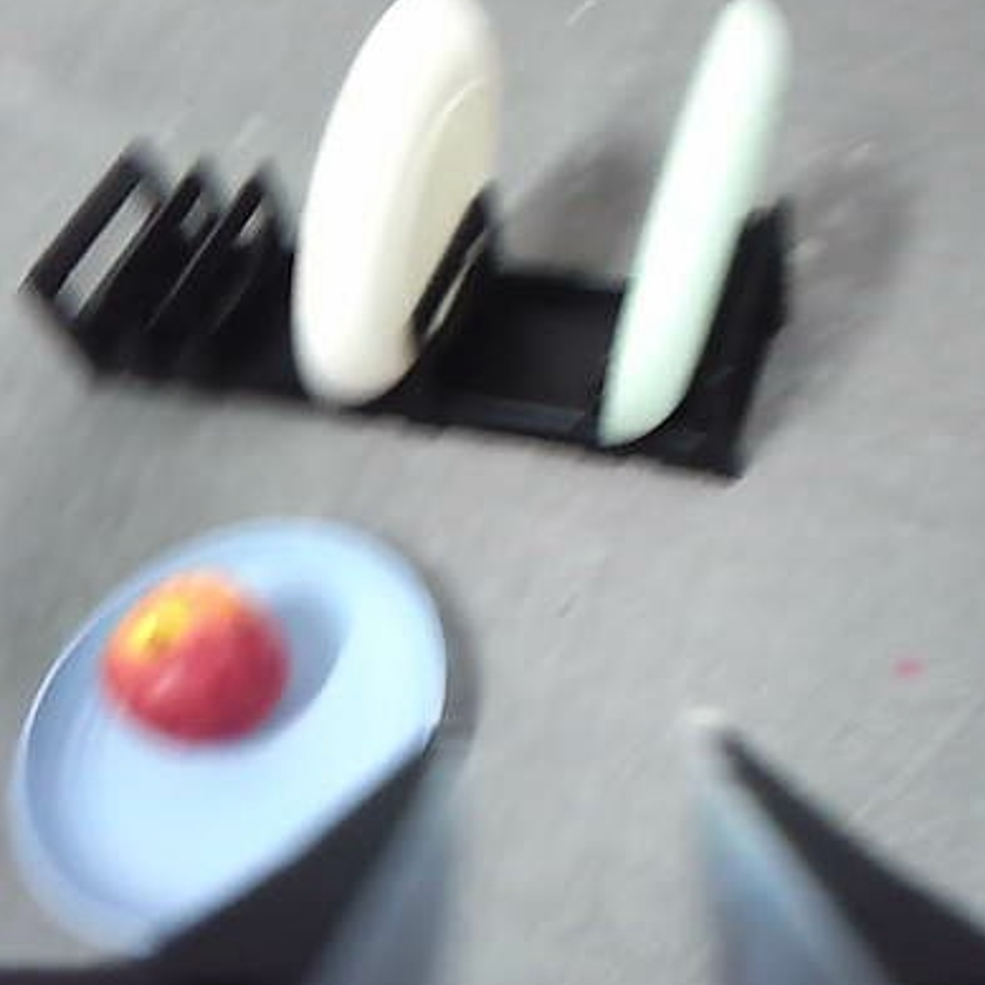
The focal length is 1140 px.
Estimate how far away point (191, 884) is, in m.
0.492
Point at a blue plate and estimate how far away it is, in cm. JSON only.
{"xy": [140, 829], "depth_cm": 50.9}
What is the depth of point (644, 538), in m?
0.565
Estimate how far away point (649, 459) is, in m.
0.586
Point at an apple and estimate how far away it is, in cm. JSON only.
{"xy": [196, 662], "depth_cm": 48.1}
